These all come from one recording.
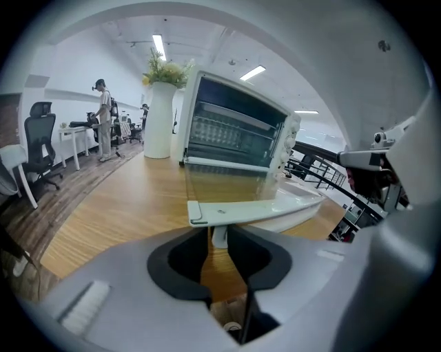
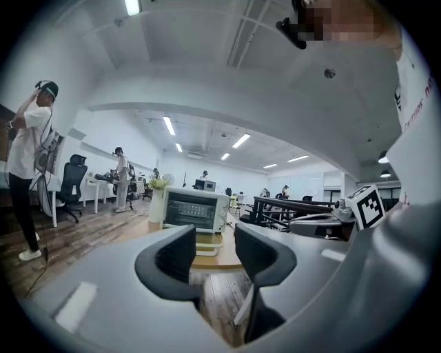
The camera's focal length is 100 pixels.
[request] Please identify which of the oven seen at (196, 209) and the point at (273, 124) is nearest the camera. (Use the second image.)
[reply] The oven seen at (196, 209).
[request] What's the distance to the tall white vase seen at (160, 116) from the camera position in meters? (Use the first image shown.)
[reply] 0.261 m.
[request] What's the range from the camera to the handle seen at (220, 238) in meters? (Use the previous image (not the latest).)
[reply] 0.109 m.
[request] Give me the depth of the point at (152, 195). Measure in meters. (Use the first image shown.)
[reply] 0.155 m.
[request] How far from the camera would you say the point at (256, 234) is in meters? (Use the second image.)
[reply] 0.076 m.
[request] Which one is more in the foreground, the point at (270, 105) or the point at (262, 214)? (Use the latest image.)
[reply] The point at (262, 214).
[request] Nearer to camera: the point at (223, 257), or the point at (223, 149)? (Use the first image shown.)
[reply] The point at (223, 257).
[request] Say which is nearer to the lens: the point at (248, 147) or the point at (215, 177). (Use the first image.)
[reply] The point at (215, 177).
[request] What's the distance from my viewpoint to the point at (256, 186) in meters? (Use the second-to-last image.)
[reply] 0.244 m.
